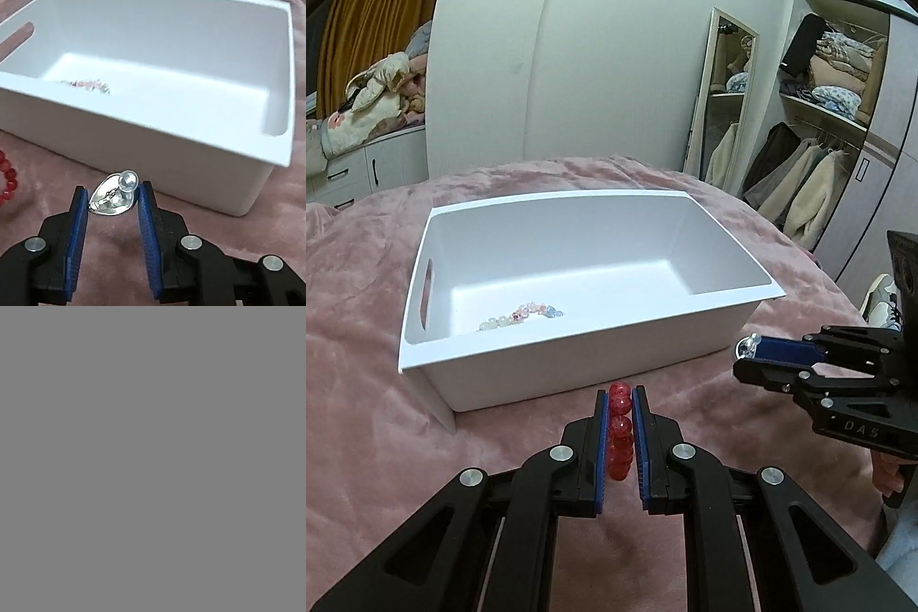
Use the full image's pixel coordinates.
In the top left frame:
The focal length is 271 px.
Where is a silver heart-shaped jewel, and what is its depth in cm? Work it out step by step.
Pixel: (114, 202)
Opposite edges: (113, 174), (113, 215)
Size in the image = 215 − 174 = 41 px
Physical size ≈ 1.9 cm
Distance = focal length × physical size ÷ size in the image = 271 × 1.9 ÷ 41 = 12.6 cm
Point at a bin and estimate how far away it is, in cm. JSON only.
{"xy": [202, 177], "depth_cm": 15.7}
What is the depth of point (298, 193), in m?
0.167
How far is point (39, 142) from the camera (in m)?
0.253
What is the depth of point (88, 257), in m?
0.176
